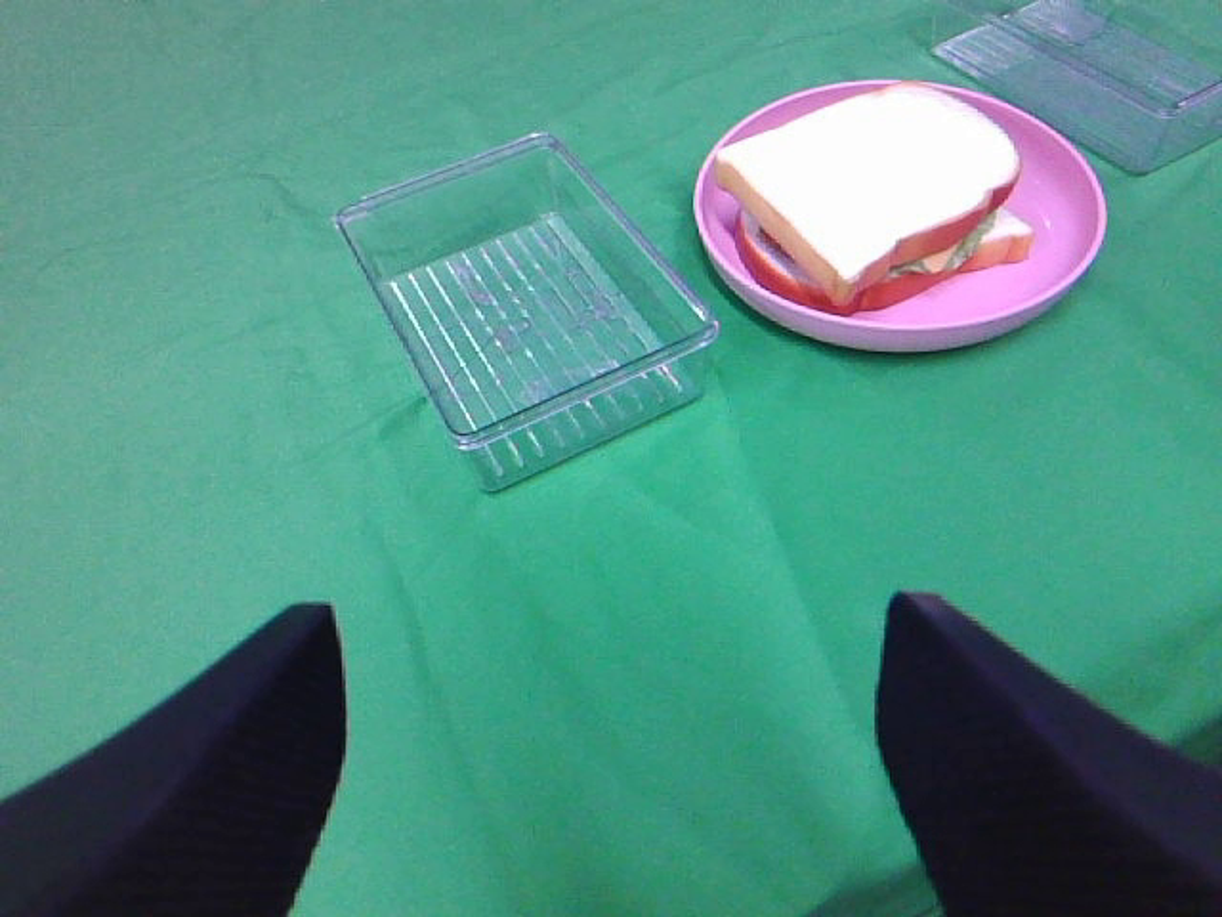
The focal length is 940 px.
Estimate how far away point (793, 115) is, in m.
0.569
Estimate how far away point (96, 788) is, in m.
0.077
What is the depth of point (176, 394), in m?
0.502
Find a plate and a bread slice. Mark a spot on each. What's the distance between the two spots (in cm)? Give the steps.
Plate: at (978, 306), depth ≈ 48.4 cm
Bread slice: at (871, 182), depth ≈ 48.5 cm
Gap in the image plane ≈ 8.4 cm
Depth gap = 48.5 − 48.4 = 0.1 cm
Distance = √(gap in the image plane² + depth gap²) = √(8.4² + 0.1²) = 8.4 cm
